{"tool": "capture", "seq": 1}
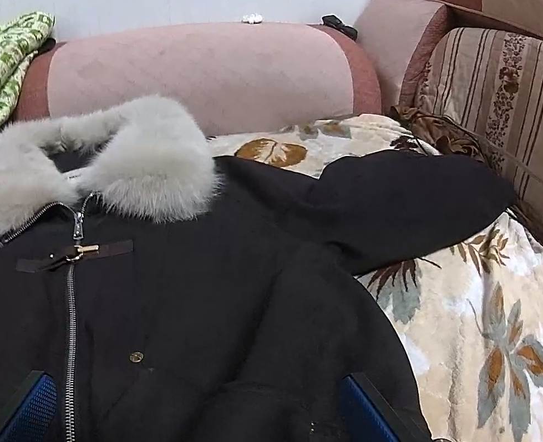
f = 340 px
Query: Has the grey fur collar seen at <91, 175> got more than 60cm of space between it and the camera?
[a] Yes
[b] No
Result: b
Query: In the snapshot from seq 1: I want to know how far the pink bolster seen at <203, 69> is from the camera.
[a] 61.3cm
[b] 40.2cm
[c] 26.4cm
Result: a
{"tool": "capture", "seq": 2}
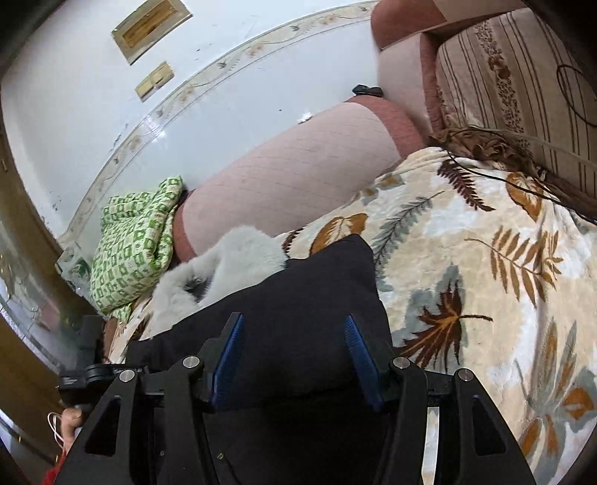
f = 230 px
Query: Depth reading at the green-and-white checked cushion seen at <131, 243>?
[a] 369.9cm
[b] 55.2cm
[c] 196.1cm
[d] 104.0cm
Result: b
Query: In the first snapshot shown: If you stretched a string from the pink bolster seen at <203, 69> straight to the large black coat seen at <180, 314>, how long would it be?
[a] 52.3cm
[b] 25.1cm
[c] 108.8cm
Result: a
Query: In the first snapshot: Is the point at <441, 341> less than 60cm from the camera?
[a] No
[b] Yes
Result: b
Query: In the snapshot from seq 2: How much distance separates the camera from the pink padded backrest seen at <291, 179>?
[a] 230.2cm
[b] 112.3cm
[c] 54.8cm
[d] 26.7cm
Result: c
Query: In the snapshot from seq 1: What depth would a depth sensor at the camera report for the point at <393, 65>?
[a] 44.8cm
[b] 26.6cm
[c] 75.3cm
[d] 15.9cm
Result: c
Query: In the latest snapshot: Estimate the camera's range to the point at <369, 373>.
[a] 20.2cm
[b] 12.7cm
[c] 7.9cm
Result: c
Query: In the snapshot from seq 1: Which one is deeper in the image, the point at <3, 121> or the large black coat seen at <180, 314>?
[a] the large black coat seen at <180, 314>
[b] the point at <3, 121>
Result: b
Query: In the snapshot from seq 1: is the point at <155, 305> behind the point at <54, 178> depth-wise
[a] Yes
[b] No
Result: b
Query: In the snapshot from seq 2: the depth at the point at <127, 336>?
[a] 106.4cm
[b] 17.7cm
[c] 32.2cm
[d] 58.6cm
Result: d
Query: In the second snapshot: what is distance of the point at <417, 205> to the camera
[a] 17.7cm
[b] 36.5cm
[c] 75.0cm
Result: b
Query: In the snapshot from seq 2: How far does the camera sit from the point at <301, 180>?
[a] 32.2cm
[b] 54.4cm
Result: b
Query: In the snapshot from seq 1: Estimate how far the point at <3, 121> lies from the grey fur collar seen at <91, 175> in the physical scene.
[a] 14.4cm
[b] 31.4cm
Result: b
